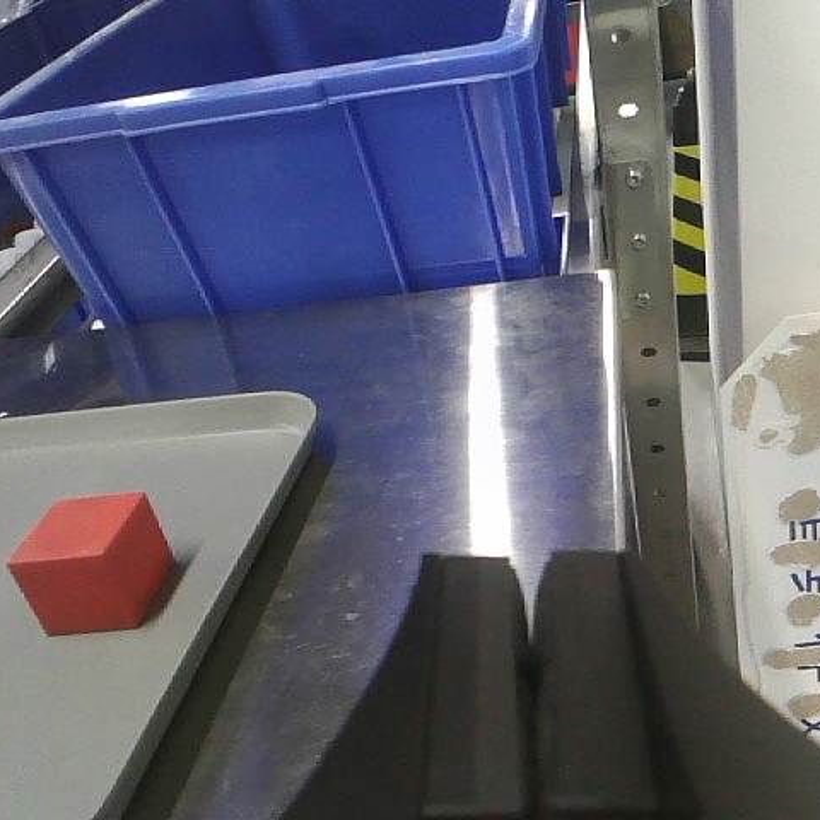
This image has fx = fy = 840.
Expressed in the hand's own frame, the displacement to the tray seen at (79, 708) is 15 centimetres left, 13 centimetres down and 12 centimetres forward.
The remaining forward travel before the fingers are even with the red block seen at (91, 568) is 15 centimetres.
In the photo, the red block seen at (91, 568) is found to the left of the gripper.
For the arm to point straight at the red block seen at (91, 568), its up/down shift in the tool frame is 10 centimetres down.
